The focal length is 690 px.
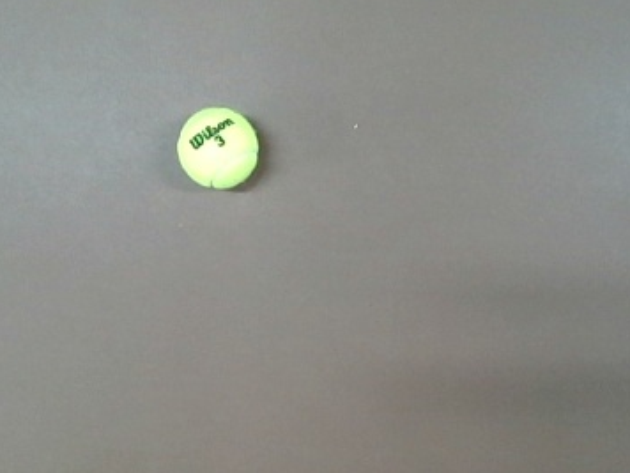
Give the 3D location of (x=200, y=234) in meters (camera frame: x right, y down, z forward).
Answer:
(-0.107, 0.000, 0.643)

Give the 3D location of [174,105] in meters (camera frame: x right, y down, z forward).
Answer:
(-0.128, -0.117, 0.637)

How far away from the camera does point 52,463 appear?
656 mm

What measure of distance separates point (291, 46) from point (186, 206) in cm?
17.1

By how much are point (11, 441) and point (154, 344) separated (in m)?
0.178

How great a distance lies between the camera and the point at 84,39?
634 mm

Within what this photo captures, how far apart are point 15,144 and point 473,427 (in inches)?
20.00

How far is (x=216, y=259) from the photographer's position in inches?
25.36

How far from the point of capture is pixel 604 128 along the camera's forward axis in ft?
2.084

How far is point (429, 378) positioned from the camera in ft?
2.130

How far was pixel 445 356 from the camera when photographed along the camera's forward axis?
648 mm

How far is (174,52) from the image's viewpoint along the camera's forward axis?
0.634 meters

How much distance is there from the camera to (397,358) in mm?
648

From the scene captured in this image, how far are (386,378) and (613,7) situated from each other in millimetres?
388

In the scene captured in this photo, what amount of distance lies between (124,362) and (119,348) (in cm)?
1.5

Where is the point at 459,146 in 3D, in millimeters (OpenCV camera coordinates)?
(131, -80, 637)

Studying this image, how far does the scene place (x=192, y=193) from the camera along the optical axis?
2.102 ft

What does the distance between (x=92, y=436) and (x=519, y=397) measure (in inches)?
16.46
